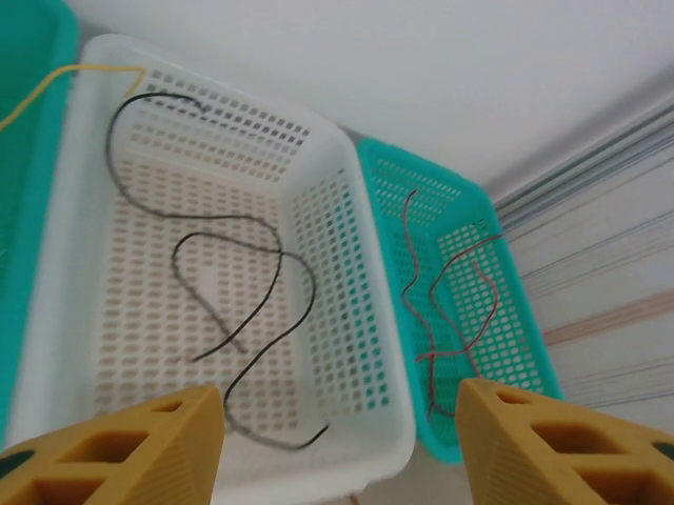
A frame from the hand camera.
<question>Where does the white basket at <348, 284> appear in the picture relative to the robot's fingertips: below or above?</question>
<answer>Above</answer>
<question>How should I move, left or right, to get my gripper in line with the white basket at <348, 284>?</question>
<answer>Right</answer>
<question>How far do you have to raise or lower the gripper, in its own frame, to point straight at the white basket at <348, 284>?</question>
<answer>Down: 0.135 m</answer>
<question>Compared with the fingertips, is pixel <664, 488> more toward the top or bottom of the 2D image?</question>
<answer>Bottom</answer>
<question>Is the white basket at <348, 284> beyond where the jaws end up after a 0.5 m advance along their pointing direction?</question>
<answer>No</answer>
